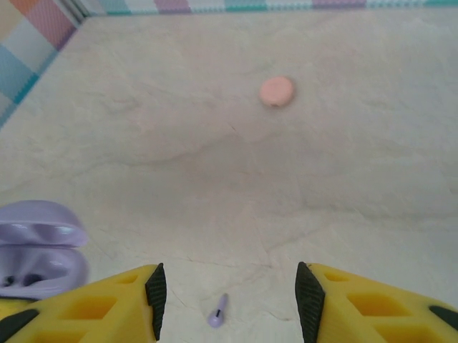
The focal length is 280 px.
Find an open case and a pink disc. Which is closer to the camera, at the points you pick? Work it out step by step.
Open case: at (36, 250), depth ≈ 12.8 cm
Pink disc: at (276, 91), depth ≈ 40.1 cm
Depths: 12.8 < 40.1
Answer: open case
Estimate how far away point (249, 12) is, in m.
0.53
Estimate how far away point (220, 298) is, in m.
0.31
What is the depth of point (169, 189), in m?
0.40
